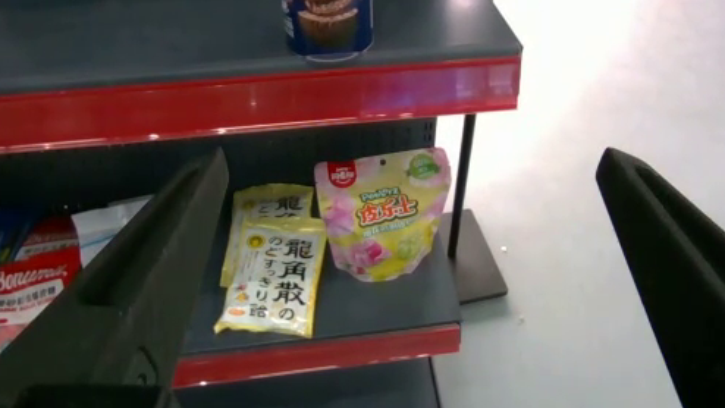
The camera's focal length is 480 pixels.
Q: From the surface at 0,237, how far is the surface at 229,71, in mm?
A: 636
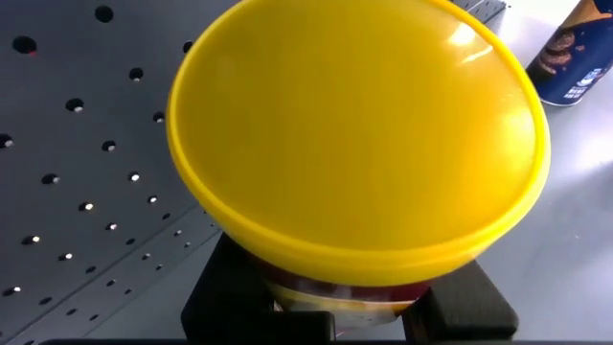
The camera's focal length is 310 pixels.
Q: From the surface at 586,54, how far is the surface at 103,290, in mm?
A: 454
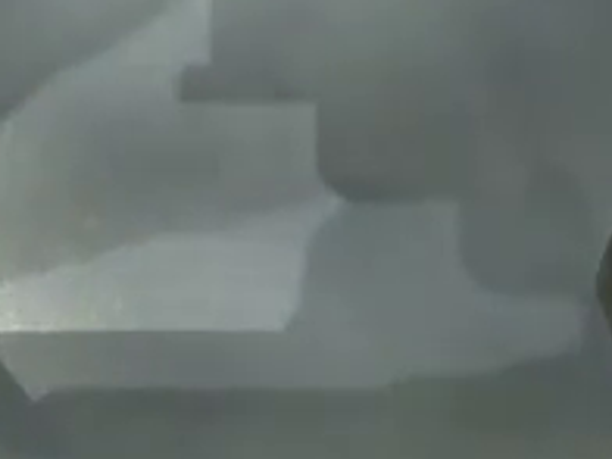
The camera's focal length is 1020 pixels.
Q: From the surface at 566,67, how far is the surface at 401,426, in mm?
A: 56
